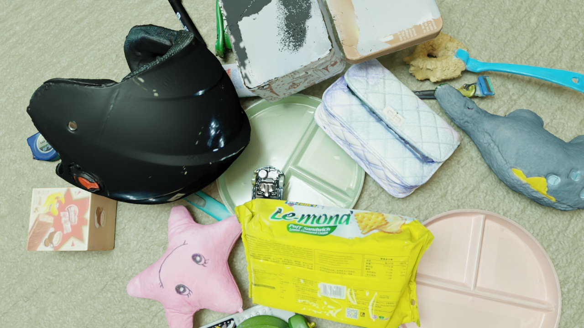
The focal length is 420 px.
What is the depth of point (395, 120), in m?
0.565
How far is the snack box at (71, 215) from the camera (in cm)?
63.9
